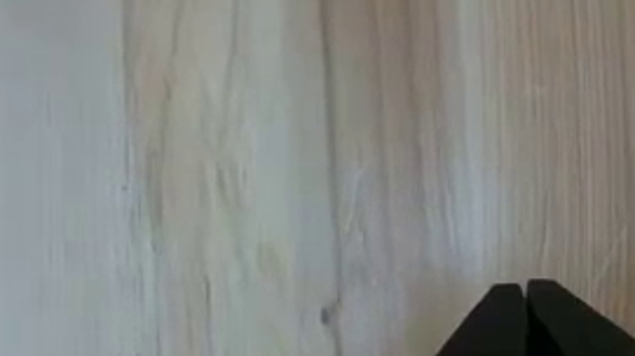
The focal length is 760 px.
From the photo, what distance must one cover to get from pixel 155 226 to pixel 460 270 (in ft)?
0.258

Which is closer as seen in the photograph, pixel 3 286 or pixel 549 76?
pixel 549 76

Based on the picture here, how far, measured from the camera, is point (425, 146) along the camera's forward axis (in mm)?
173

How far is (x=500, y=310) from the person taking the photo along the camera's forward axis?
0.301 feet

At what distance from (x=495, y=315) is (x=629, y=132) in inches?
3.31

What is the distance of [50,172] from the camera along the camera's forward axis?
212 millimetres

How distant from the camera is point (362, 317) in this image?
176 mm

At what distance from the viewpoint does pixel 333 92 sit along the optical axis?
183 mm

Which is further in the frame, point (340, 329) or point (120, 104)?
point (120, 104)

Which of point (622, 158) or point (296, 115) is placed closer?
point (622, 158)

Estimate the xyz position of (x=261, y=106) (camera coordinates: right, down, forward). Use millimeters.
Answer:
(-13, -17, 190)

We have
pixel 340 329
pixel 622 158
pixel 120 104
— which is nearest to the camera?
pixel 622 158

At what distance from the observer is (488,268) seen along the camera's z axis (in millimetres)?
165

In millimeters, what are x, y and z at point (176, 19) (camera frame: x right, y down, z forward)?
(-34, -40, 202)

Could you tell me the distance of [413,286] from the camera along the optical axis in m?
0.171

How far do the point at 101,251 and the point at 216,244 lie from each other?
3.2 cm

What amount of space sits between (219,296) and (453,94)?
0.075 m

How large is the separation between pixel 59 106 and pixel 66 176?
0.019m

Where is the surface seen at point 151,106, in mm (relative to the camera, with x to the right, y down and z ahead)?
(-41, -18, 202)

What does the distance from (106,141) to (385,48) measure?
3.05 inches

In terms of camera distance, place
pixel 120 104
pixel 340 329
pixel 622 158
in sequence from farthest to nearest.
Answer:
1. pixel 120 104
2. pixel 340 329
3. pixel 622 158

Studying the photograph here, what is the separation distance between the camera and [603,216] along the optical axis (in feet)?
0.511

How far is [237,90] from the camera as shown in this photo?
0.193 metres
